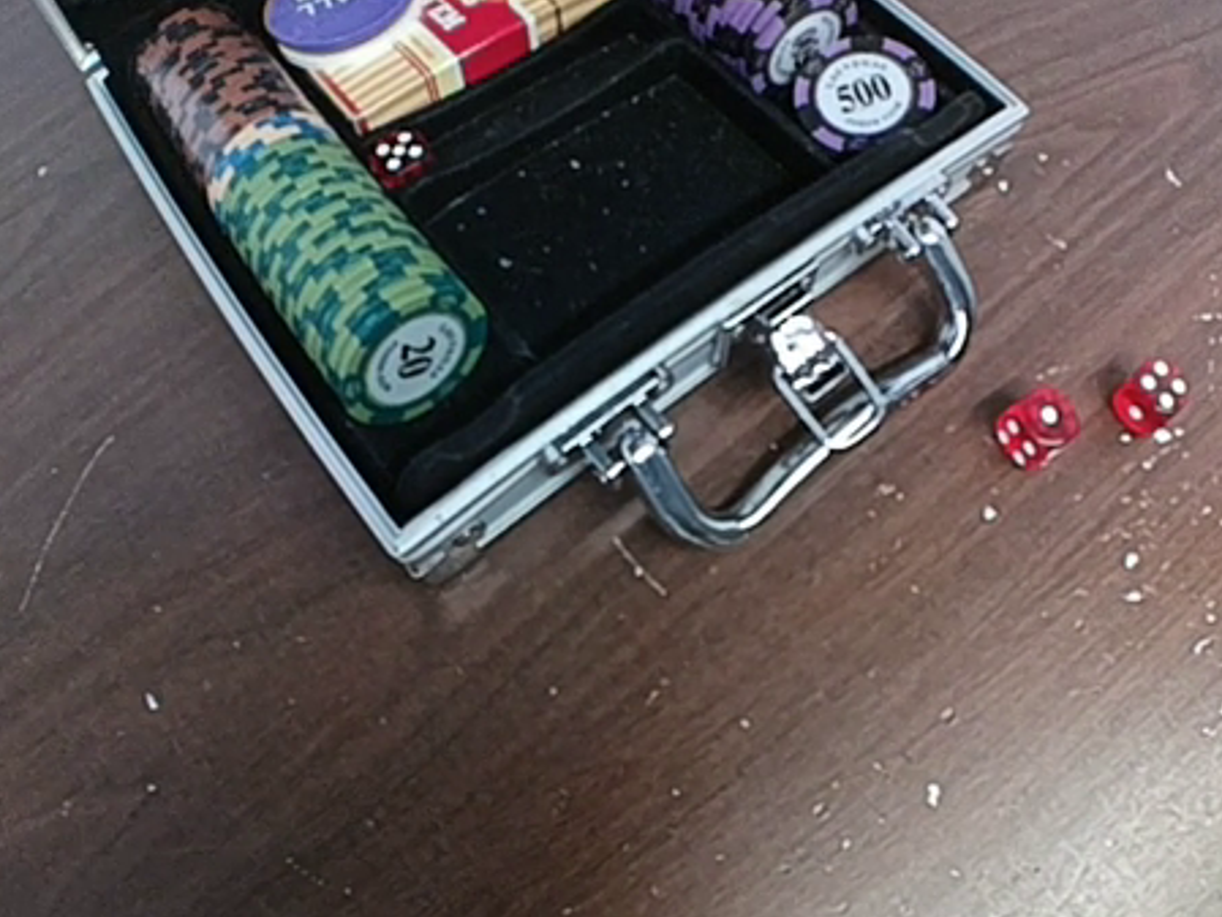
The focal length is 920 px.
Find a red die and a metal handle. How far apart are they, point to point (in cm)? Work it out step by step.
Red die: pixel (1038, 425), depth ≈ 22.3 cm
Metal handle: pixel (845, 401), depth ≈ 21.9 cm
Gap in the image plane ≈ 5.0 cm
Depth gap = 22.3 - 21.9 = 0.4 cm
Total distance = √(gap in the image plane² + depth gap²) = √(5.0² + 0.4²) = 5.0 cm
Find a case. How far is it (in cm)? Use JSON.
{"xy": [668, 221], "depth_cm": 23.9}
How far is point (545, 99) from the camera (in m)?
0.248
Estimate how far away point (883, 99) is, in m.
0.232
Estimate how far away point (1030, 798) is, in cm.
21.1
